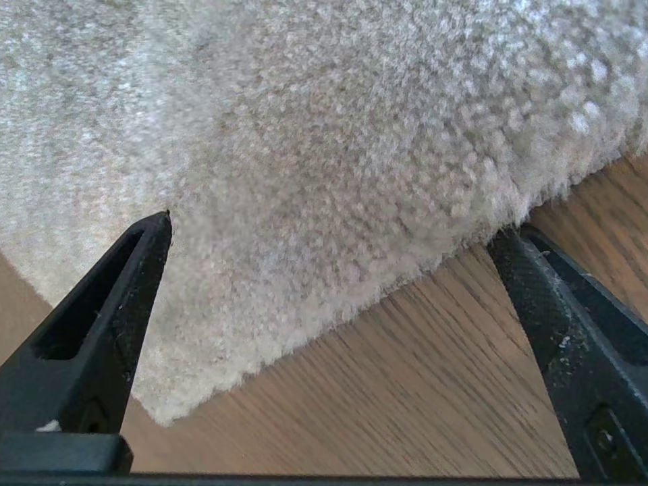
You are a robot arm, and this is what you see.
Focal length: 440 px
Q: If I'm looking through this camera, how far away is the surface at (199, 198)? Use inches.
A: approximately 6.2 inches
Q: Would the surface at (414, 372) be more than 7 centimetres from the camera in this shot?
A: yes
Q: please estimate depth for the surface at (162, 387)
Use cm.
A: approximately 22.1 centimetres
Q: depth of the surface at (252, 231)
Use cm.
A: approximately 15.1 centimetres
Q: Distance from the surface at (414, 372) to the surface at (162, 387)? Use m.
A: approximately 0.139 metres
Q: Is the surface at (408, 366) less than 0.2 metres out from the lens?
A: yes
